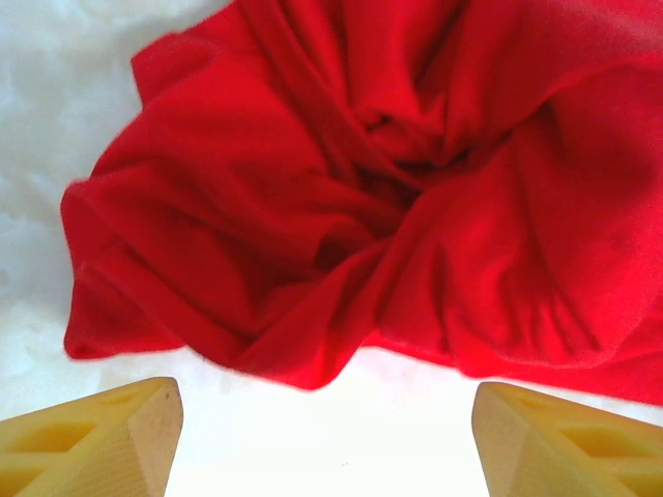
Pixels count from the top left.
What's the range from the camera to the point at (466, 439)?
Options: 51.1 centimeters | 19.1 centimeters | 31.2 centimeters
19.1 centimeters
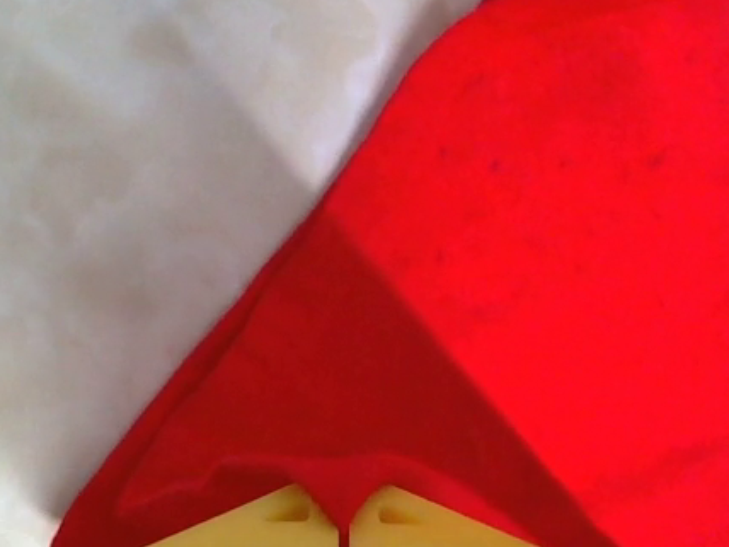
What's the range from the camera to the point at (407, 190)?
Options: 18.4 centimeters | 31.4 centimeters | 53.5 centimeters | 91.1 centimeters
18.4 centimeters
